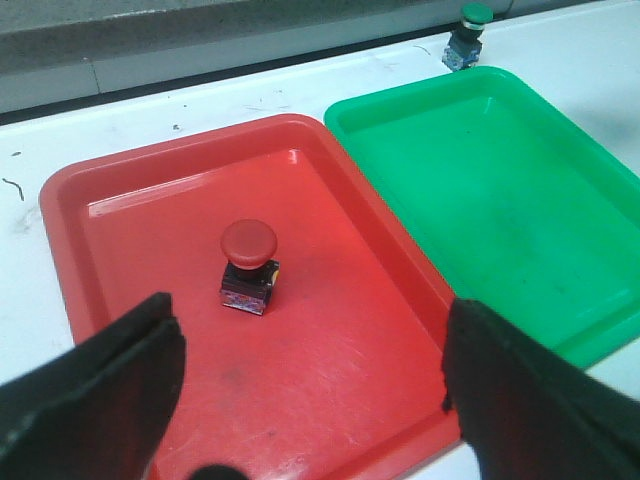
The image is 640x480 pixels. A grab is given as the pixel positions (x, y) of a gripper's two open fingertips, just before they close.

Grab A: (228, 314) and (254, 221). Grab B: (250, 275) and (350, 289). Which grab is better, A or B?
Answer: A

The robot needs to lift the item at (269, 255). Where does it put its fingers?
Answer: [[207, 266], [290, 264]]

